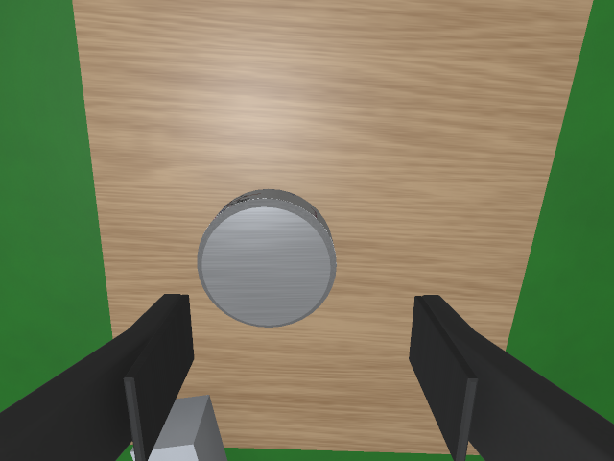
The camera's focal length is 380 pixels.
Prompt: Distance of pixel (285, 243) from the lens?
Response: 0.222 m

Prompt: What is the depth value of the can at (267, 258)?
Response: 0.225 m

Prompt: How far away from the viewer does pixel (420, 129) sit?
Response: 0.237 m

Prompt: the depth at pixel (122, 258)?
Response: 0.261 m

